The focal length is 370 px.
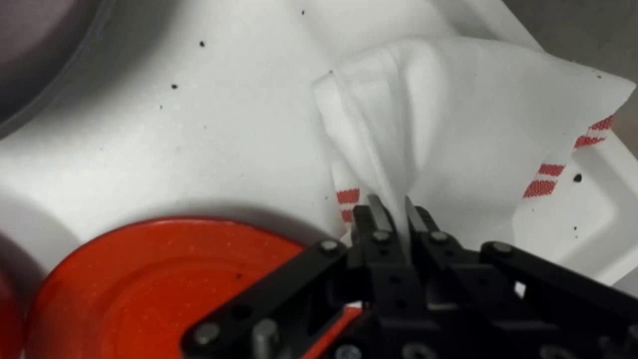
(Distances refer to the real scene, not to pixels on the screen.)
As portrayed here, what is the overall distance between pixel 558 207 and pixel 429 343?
0.727 feet

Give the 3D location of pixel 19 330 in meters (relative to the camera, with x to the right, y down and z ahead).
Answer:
(-0.187, 0.093, 0.228)

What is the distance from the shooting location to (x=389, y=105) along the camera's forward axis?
0.548 feet

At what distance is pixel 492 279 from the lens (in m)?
0.099

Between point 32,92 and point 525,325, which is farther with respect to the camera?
point 32,92

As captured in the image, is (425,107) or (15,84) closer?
(425,107)

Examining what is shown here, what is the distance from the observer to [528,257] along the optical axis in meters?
0.120

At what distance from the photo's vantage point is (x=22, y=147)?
0.231 metres

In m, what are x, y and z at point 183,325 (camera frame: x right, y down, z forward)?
(-0.096, 0.102, 0.258)

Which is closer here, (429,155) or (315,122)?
(429,155)

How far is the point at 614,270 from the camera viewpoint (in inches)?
9.00

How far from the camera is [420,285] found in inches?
3.79

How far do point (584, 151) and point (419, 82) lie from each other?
0.437ft

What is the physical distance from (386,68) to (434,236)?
0.082 meters

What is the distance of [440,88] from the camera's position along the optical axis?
171 mm

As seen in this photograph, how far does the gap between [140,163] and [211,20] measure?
0.331 feet

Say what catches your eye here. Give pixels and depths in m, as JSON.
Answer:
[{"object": "red plate", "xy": [164, 304], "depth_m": 0.253}]

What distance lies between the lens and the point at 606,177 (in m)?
0.233
